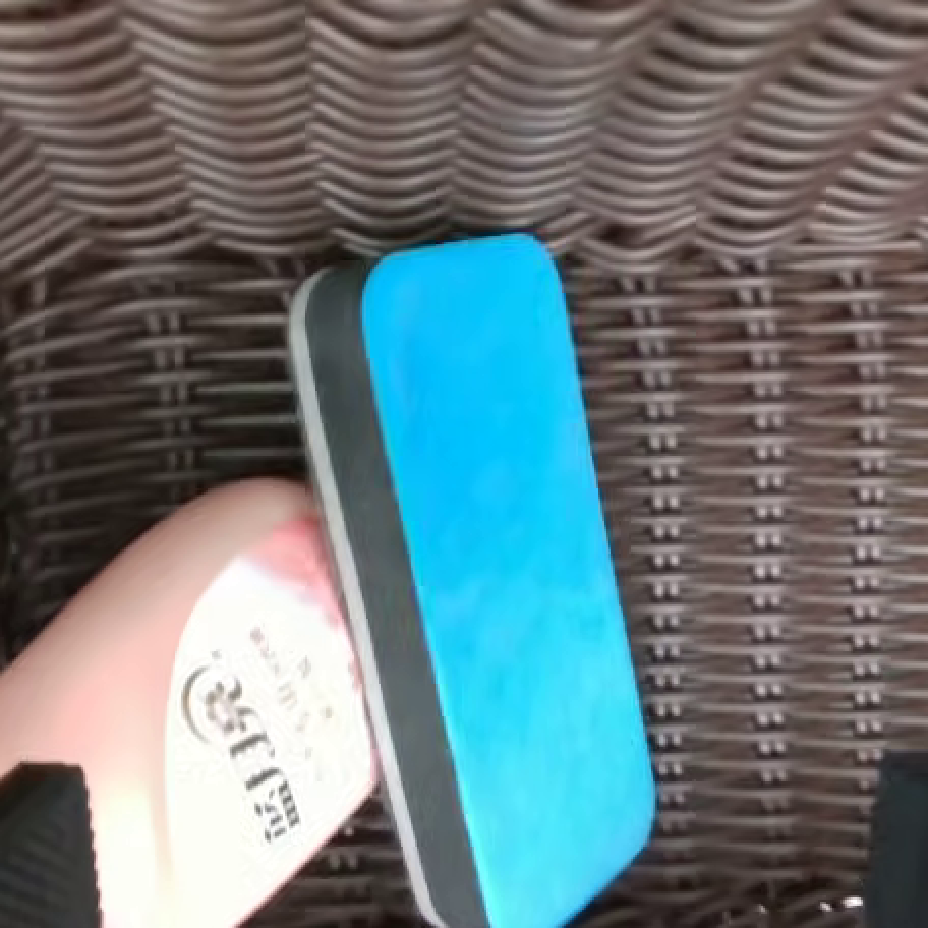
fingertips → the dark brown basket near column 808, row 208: 14 cm
